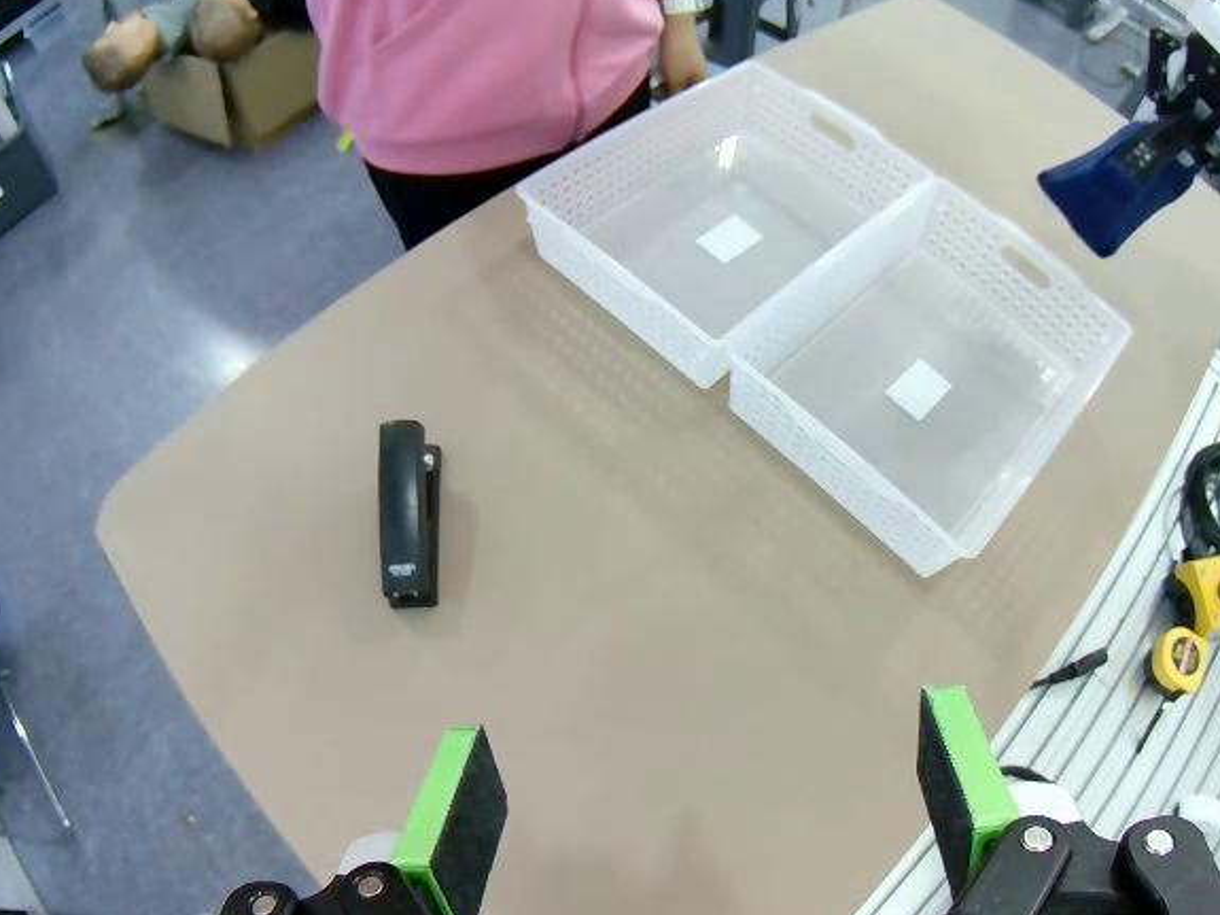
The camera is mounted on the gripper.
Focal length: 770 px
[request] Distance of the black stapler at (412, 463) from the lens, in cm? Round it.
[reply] About 48 cm.
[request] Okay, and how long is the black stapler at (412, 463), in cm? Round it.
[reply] About 12 cm.
